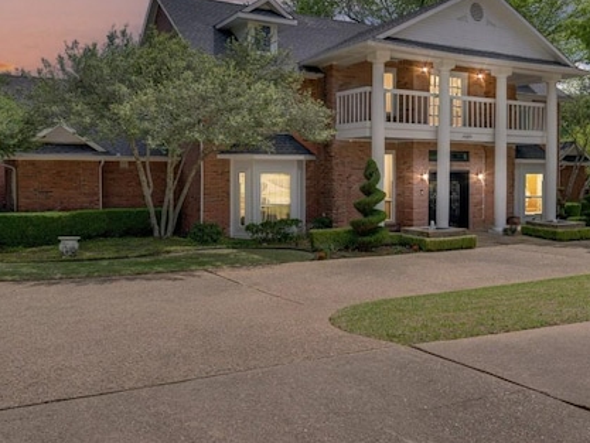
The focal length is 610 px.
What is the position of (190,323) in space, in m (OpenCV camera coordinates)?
(-1.49, 1.46, 8.90)

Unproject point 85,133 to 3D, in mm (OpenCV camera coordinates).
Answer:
(-5643, -2383, 16790)

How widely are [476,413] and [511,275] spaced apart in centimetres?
873

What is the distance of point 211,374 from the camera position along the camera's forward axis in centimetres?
648

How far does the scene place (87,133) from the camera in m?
16.9

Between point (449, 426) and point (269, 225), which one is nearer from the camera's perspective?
point (449, 426)

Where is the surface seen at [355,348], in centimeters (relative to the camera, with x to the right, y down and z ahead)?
(74, 153, 732)

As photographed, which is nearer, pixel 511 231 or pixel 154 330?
pixel 154 330

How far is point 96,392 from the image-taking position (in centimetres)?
598

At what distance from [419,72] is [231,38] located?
270 inches

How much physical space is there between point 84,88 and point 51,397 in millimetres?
12338

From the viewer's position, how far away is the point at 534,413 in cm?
517

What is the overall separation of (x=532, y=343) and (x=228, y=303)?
504cm

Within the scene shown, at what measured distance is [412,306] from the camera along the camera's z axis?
9.69 metres

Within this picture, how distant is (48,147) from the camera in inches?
808

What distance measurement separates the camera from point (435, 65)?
20428 mm

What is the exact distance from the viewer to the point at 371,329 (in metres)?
8.21

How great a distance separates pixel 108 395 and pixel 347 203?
15968 millimetres

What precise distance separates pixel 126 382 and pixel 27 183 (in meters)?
15.9

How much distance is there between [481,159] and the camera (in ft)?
76.7

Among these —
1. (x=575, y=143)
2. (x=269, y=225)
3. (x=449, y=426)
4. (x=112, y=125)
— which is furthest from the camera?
(x=575, y=143)

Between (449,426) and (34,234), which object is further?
(34,234)

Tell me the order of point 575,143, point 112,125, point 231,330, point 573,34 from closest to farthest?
point 231,330, point 112,125, point 573,34, point 575,143
